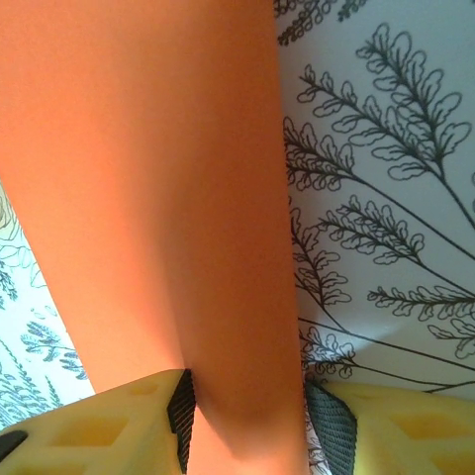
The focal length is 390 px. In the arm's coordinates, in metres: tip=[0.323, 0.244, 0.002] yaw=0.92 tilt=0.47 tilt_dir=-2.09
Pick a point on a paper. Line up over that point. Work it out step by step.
Paper: pixel (139, 148)
Going straight down, the gripper lands at: (264, 384)
Gap right in the image ≈ -0.026 m
Gap up in the image ≈ 0.056 m
Image right, in the arm's axes = (cos(yaw), sin(yaw)) = (cos(0.92), sin(0.92)) = (0.606, 0.796)
Image up, in the arm's axes = (-sin(yaw), cos(yaw)) = (-0.796, 0.606)
Move = gap right × image right + gap up × image up = -0.026 × (0.606, 0.796) + 0.056 × (-0.796, 0.606) = (-0.060, 0.013) m
Target = tip + move = (0.323, 0.244) + (-0.060, 0.013) = (0.263, 0.257) m
Length of the move = √((-0.060)² + 0.013²) = 0.061 m
Lined up before the move (within 0.02 m)? 0.061 ≥ 0.02, so no
